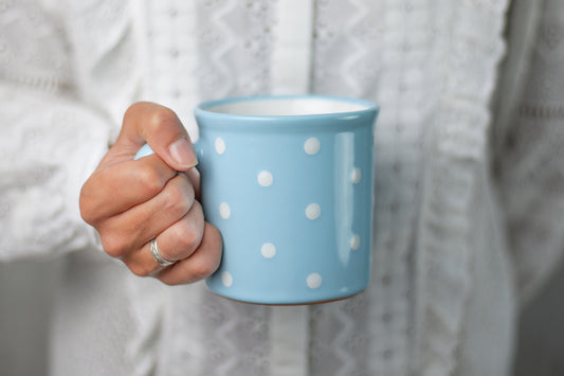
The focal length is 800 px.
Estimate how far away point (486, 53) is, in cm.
54.6
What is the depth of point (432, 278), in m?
0.590
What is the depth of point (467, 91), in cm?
55.0
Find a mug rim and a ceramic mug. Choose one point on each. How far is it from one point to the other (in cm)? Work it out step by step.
Mug rim: at (287, 118), depth ≈ 39.6 cm
Ceramic mug: at (288, 195), depth ≈ 40.9 cm
Gap across the image ≈ 3.8 cm
Depth gap = 40.9 − 39.6 = 1.3 cm
Total distance = √(gap across the image² + depth gap²) = √(3.8² + 1.3²) = 4.0 cm
